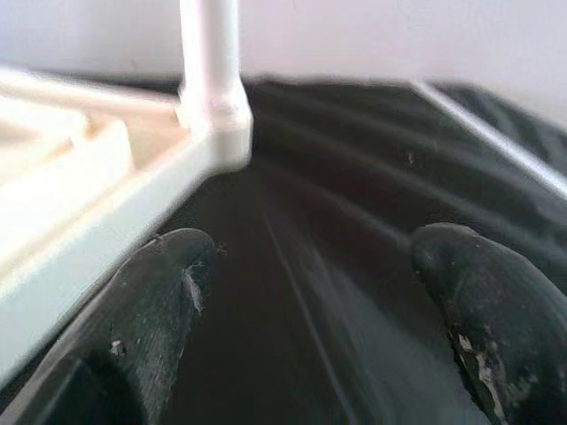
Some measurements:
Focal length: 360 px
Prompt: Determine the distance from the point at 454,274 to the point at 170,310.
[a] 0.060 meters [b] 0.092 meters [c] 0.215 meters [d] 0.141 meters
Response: a

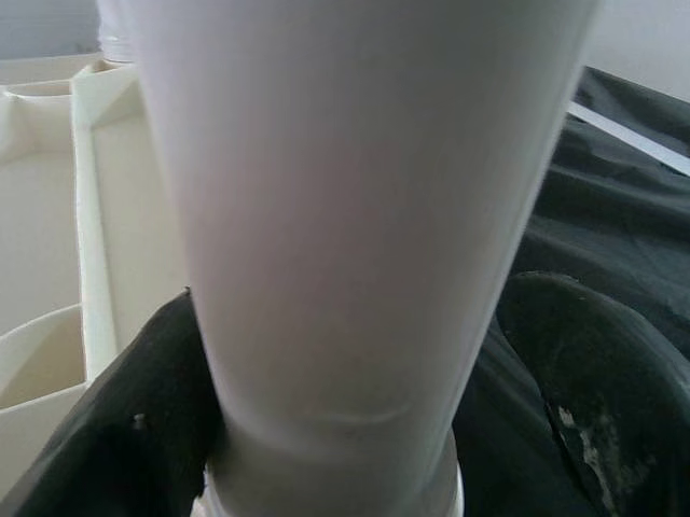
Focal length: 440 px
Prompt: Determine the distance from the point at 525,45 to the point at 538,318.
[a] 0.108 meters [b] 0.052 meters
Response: b

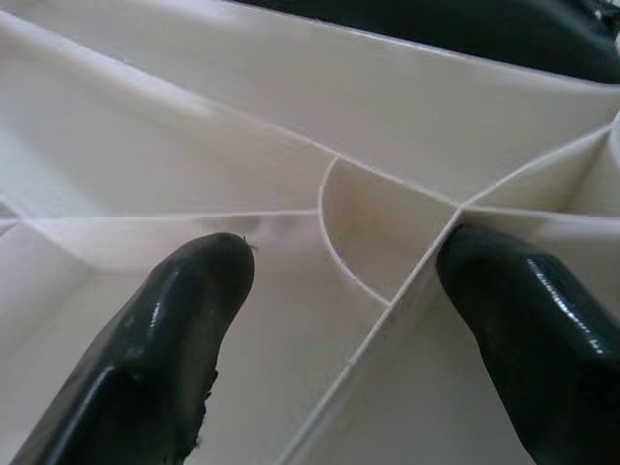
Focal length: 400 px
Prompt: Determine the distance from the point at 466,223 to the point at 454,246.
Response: 0.018 meters

